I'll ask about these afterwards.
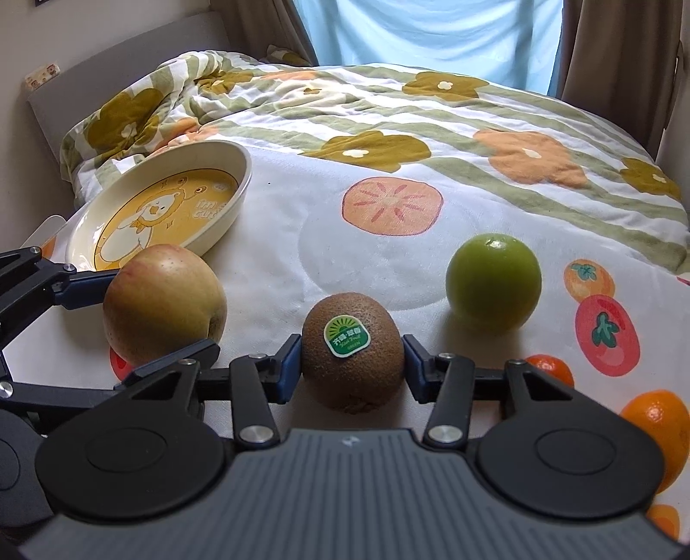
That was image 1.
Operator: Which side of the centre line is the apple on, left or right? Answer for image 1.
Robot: left
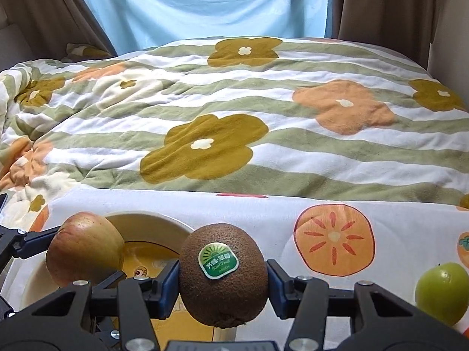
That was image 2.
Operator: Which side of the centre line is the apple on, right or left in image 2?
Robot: right
